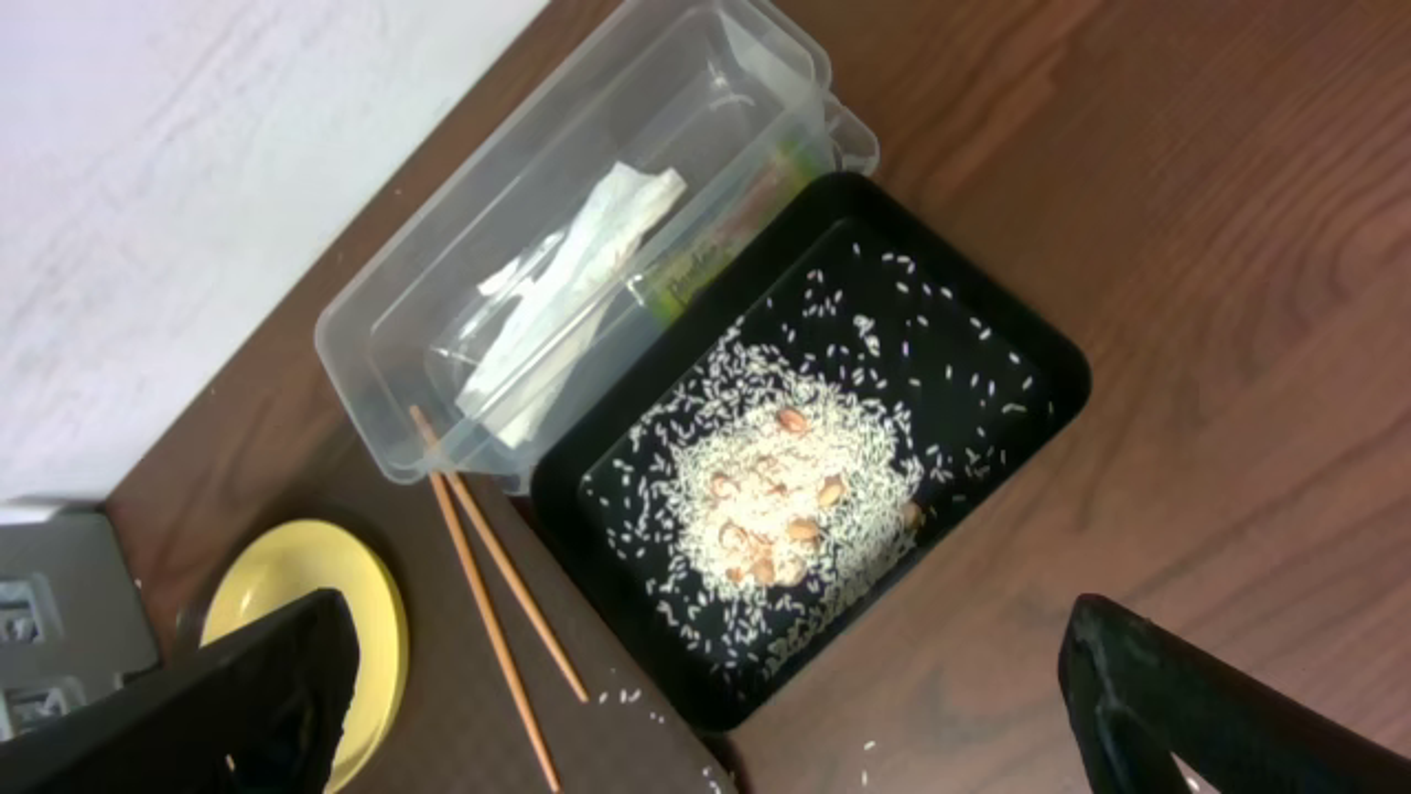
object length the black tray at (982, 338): 0.293 metres
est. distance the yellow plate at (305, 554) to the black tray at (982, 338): 0.480 metres
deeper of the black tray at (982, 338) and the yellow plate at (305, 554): the yellow plate
